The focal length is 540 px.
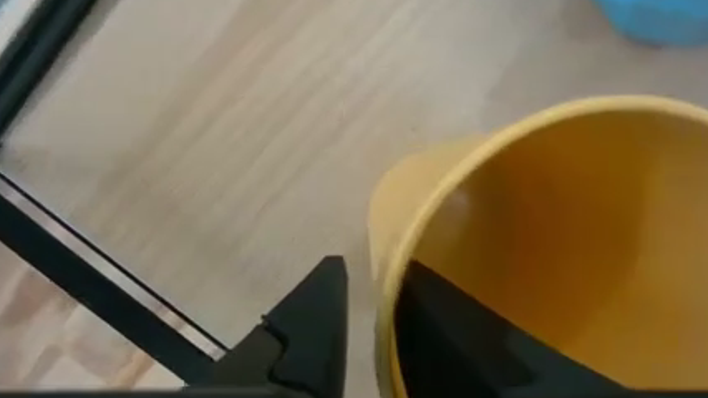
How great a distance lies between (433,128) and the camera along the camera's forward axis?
0.202 meters

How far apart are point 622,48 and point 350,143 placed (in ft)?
0.357

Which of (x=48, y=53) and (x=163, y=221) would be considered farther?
(x=48, y=53)

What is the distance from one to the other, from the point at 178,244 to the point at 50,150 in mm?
56

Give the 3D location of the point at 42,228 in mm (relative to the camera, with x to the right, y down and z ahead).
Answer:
(-98, 9, 162)

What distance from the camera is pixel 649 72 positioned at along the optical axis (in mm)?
209

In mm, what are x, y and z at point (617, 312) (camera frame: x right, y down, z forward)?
(62, 27, 130)

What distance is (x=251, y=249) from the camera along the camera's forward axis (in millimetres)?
201

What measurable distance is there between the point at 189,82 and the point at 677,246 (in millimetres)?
158

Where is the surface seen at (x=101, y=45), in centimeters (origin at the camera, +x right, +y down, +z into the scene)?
(-9.0, -5.4, 18.4)

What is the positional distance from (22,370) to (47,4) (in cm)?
23.2

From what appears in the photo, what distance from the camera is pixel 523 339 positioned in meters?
0.072

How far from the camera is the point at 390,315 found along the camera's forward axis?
0.294 ft

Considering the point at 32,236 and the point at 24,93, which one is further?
the point at 24,93

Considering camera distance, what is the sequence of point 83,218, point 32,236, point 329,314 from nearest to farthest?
point 329,314
point 32,236
point 83,218

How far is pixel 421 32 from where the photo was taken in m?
0.197

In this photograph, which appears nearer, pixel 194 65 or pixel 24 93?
pixel 194 65

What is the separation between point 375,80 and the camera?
19.8cm

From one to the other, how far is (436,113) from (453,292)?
4.88 inches

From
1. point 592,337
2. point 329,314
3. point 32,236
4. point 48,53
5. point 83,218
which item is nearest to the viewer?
point 329,314

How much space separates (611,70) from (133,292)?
0.641 ft

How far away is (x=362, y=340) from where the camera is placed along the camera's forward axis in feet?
0.692

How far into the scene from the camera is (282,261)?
0.669 feet
